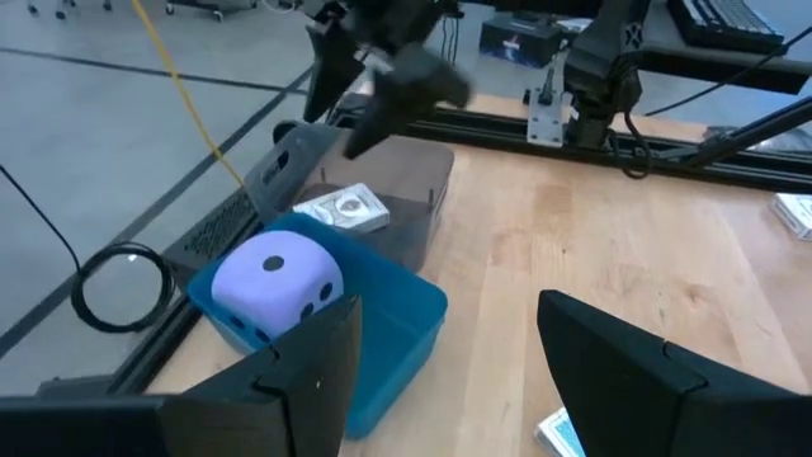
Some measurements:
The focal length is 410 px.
From the wrist camera view, is the purple die at pixel 275,279 on the gripper's left side?
[a] Yes
[b] No

a

How far back from the lens is the purple die at pixel 275,279?
[a] 177 mm
[b] 312 mm

b

